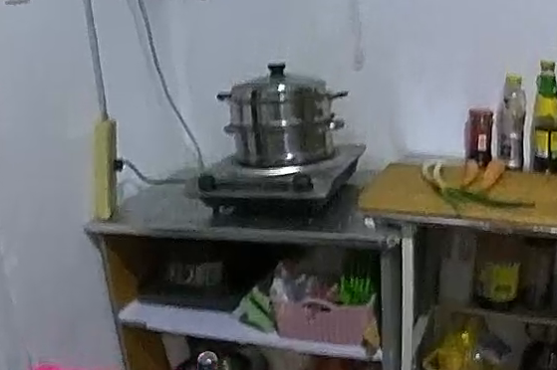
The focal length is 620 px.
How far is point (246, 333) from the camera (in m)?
1.414
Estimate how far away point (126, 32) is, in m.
1.500
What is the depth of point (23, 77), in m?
1.240
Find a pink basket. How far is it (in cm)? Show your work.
Pixel: (302, 320)
Edges: (276, 323), (373, 322)
Apparent size = √((373 - 276)² + (323 - 322)²) = 97 px
Real size ≈ 21.6 cm
Depth = focal length · real size / apparent size = 620 · 21.6 / 97 = 138.1 cm
